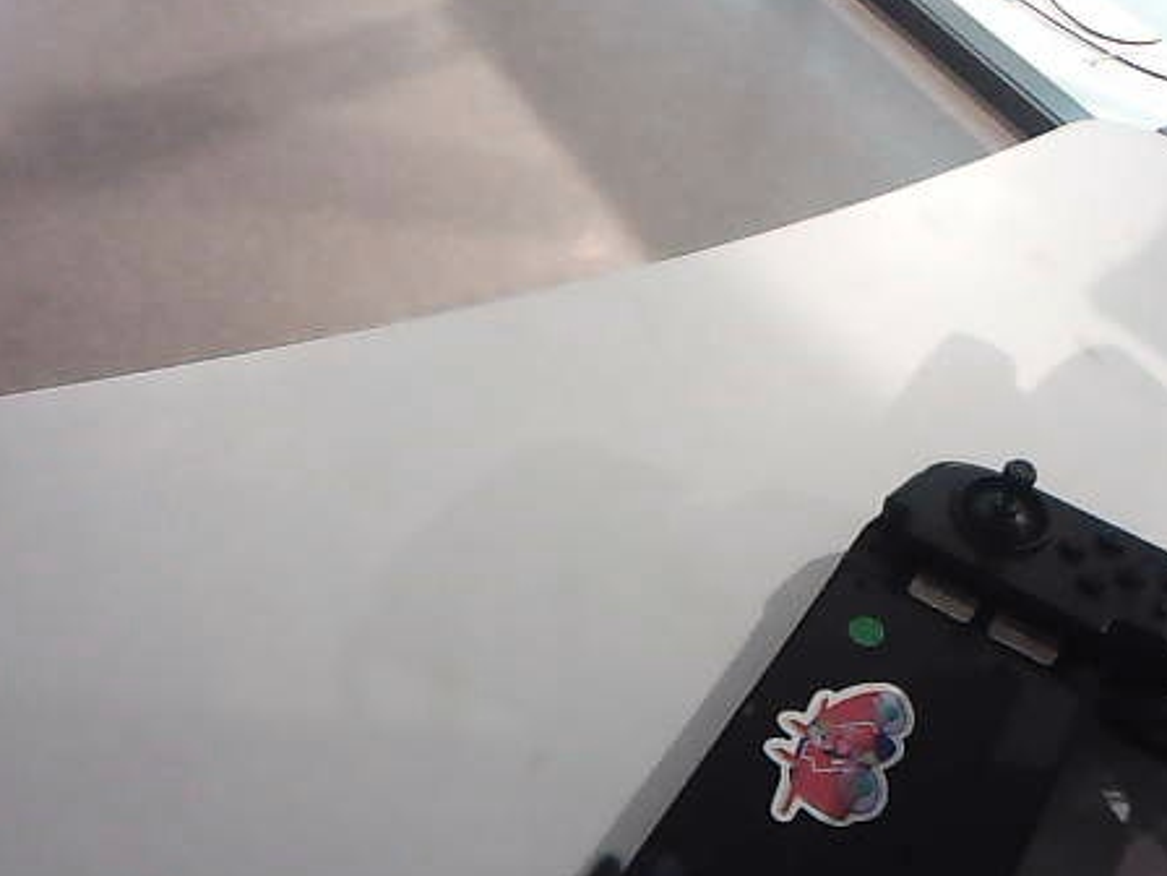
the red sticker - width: 0.036 m
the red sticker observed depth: 0.304 m
